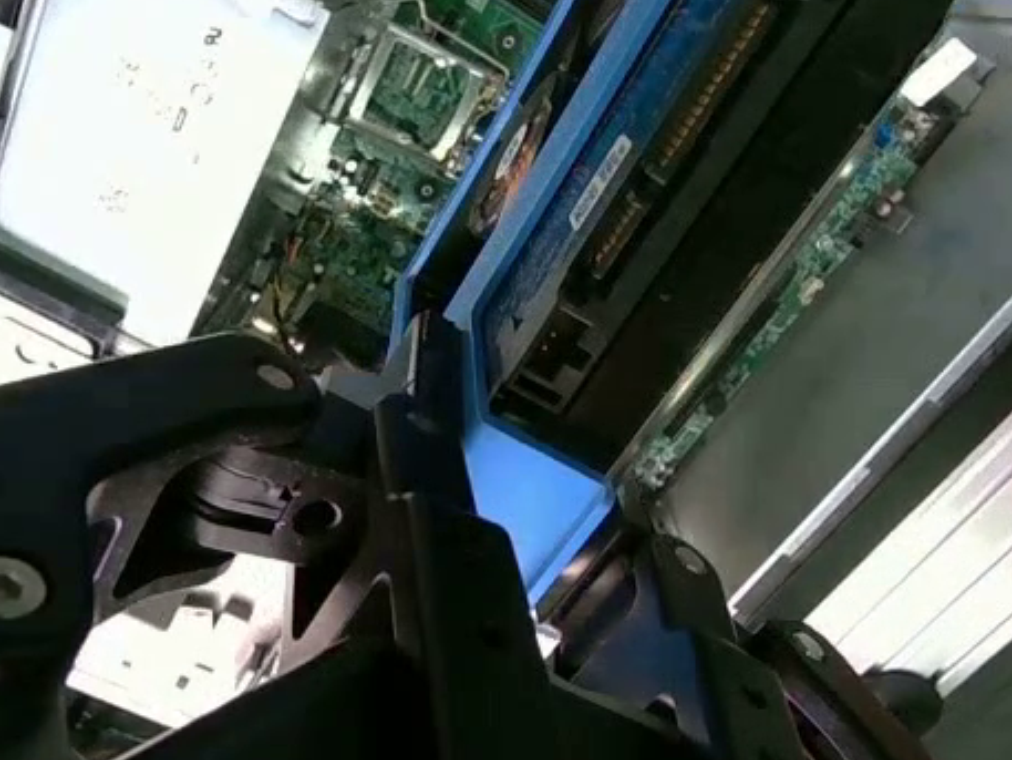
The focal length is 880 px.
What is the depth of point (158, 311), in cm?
30.8
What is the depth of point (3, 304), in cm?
29.5
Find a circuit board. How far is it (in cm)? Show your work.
Position in the image: (886, 167)
Edge pixels: (661, 489), (927, 118)
Span in pixels = √((927 − 661)² + (489 − 118)²) = 457 px
Real span ≈ 22.1 cm
Distance = focal length × real span ÷ span in pixels = 880 × 22.1 ÷ 457 = 42.6 cm
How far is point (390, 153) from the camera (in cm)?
41.0
